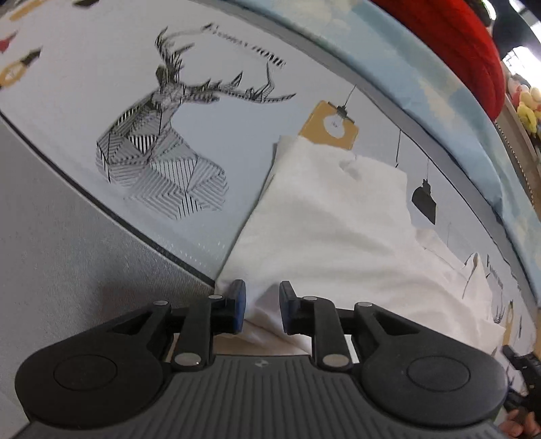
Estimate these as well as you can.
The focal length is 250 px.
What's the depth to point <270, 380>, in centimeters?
The depth is 5.4 cm.

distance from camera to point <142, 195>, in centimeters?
It's about 17.8 cm away.

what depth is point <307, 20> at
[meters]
0.308 m or so.

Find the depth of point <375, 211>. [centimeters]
It's roughly 23.0 cm from the lens.

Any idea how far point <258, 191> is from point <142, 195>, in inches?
Around 3.8 in.

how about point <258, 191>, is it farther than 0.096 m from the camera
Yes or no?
yes

